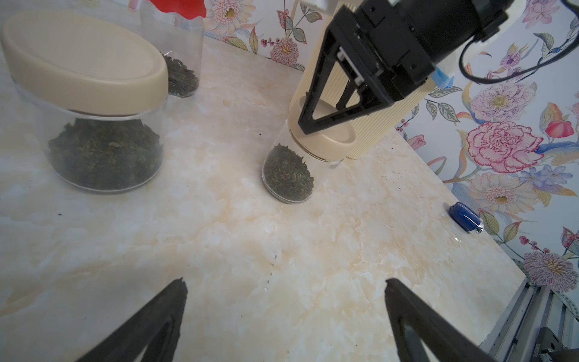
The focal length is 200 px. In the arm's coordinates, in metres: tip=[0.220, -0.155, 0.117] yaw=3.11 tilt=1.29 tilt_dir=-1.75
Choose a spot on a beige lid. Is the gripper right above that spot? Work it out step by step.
Beige lid: at (83, 63)
Where the gripper would land: (227, 335)
Offset right in the image ≈ -0.135 m
Offset up in the image ≈ 0.098 m
Image right, in the arm's axes = (cos(yaw), sin(yaw)) = (cos(3.11), sin(3.11)) = (-1.000, 0.032)
Image up, in the arm's axes = (-sin(yaw), cos(yaw)) = (-0.032, -1.000)
Move = offset right * image right + offset up * image up = -0.135 * (-1.000, 0.032) + 0.098 * (-0.032, -1.000) = (0.132, -0.102) m
New position = tip + move = (0.220, -0.155) + (0.132, -0.102) = (0.352, -0.257) m
Length of the move = sqrt(0.132^2 + (-0.102)^2) = 0.167 m
Lined up (within 0.02 m)? 0.167 >= 0.02, so no
